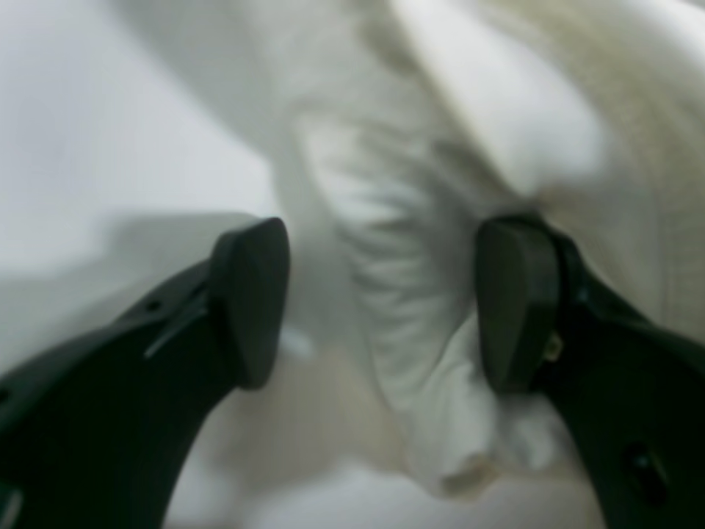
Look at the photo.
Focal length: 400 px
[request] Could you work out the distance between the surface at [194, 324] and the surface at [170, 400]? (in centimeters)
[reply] 1.4
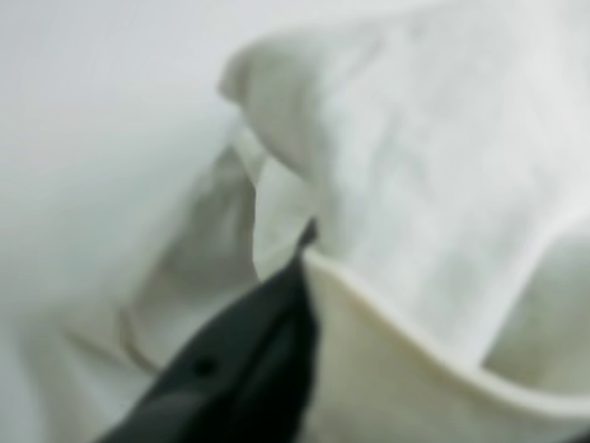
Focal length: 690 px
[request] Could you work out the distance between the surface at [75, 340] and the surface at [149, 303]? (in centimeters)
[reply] 4.1
